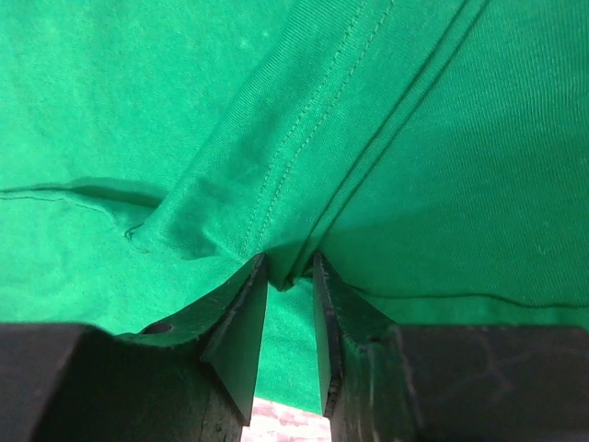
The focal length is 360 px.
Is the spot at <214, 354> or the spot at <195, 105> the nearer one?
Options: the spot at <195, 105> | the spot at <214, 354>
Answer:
the spot at <214, 354>
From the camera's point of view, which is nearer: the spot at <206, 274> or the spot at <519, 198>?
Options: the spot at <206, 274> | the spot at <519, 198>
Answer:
the spot at <519, 198>
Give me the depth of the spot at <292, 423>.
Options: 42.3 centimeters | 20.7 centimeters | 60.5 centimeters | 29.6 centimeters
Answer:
20.7 centimeters
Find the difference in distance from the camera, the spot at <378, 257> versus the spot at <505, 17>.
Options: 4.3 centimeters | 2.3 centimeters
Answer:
4.3 centimeters
